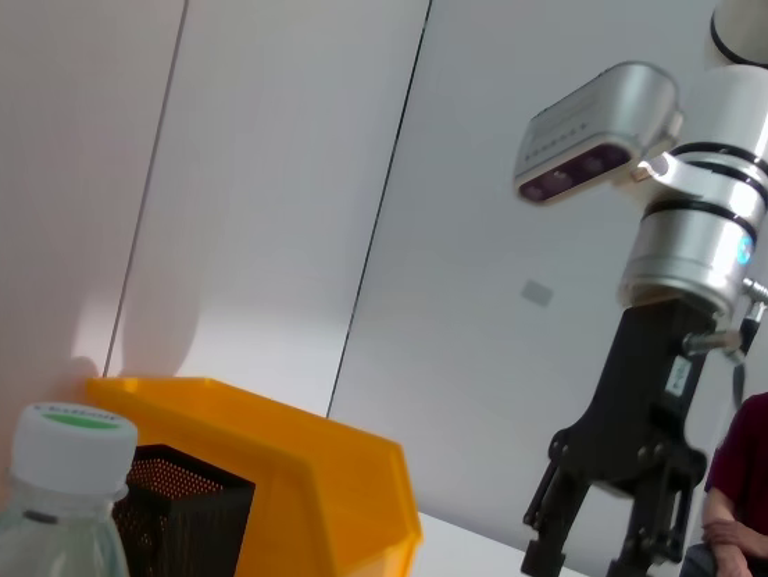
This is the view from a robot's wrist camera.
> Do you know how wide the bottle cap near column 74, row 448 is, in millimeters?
31 mm
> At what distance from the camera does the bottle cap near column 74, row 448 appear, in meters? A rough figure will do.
0.22 m
